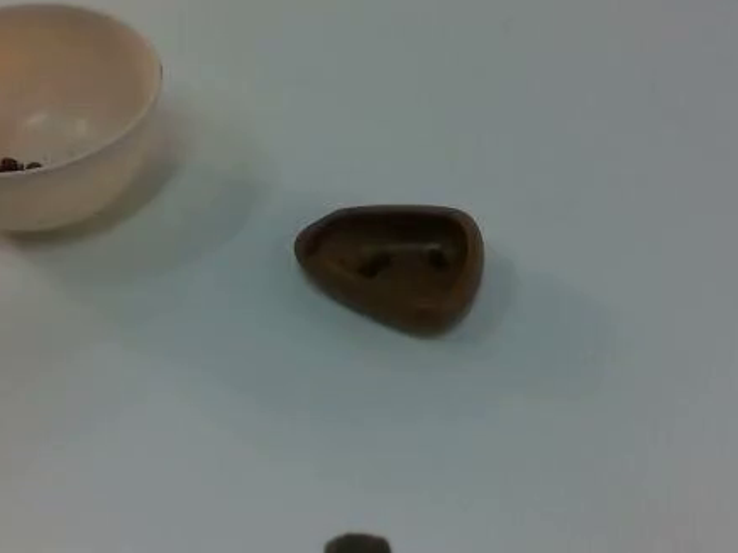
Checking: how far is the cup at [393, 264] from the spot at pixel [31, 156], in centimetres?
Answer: Around 22 cm.
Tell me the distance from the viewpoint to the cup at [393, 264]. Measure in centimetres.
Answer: Around 54 cm.
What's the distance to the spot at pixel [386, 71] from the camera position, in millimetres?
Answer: Around 658 mm.
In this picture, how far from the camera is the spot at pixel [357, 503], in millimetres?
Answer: Around 442 mm.
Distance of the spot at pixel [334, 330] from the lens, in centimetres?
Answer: Around 51 cm.
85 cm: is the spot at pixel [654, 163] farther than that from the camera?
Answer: Nope.
